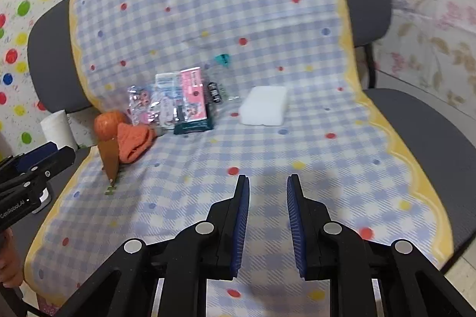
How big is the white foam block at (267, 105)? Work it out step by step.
Real span: about 7.6 cm
Edges: (241, 105), (287, 105)
Apparent span = 287 - 241 = 46 px
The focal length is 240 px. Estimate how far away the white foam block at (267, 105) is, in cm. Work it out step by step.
Depth = focal length * real span / apparent span = 240 * 7.6 / 46 = 39.7 cm
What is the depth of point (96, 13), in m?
0.357
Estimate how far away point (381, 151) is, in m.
0.290
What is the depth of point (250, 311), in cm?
19.1
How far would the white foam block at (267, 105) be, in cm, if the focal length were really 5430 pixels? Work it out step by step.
Depth = focal length * real span / apparent span = 5430 * 7.6 / 46 = 897.1 cm
